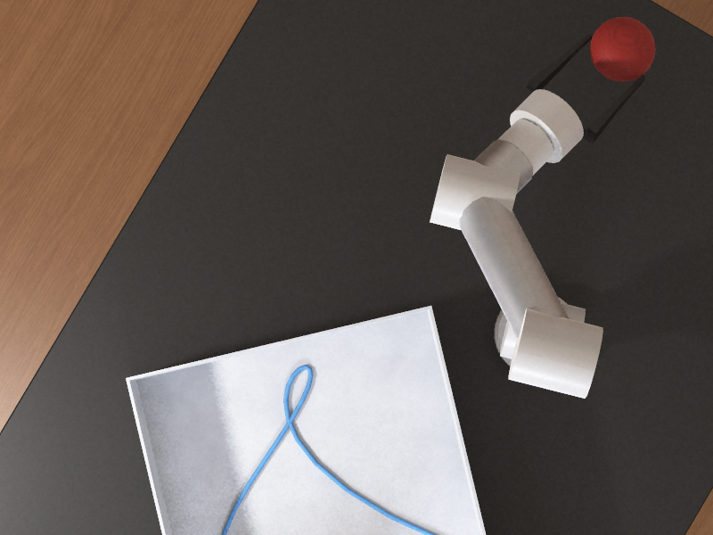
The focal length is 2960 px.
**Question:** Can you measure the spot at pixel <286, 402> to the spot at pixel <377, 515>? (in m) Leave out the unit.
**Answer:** 0.19

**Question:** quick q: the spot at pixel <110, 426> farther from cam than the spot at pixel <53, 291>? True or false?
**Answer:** False

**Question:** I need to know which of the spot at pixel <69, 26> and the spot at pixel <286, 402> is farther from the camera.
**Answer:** spot at pixel <69, 26>

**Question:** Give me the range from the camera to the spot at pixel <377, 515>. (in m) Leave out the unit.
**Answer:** 3.87

